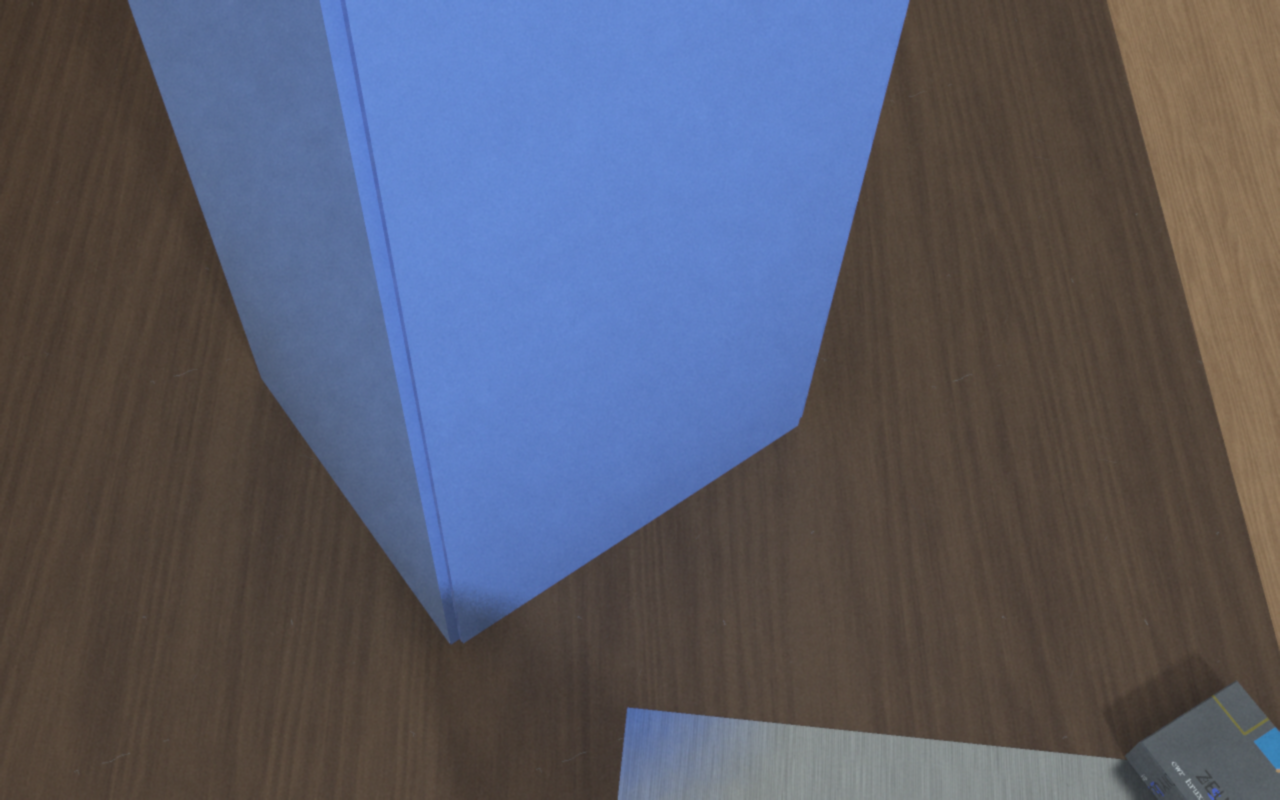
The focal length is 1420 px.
How far into the scene is the spot at [853, 248], counting from the camera?
A. 982mm B. 112mm C. 477mm D. 231mm
A

Tell me how far into the scene the spot at [1261, 5] sits, measured from the camera.
A. 8196mm B. 2401mm C. 1300mm D. 4436mm
B

Is the spot at [161, 522] more than 360mm from where the picture was taken?
A. Yes B. No
A

